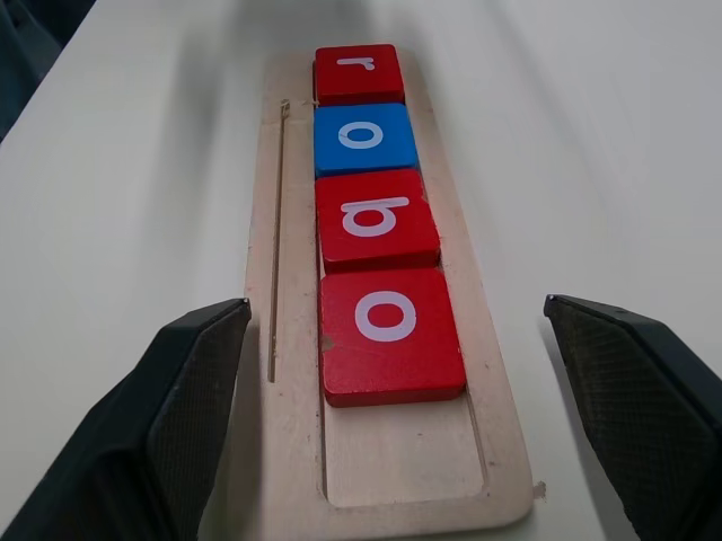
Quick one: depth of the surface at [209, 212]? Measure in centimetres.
I'd say 14.6 cm.
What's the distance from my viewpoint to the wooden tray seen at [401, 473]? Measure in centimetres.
Its depth is about 9.1 cm.
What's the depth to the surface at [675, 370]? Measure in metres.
Somewhere near 0.065 m.
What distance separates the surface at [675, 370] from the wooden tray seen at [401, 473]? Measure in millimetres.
Roughly 53 mm in a straight line.
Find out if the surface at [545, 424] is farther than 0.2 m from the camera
no
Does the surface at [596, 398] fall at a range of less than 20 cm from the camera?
yes
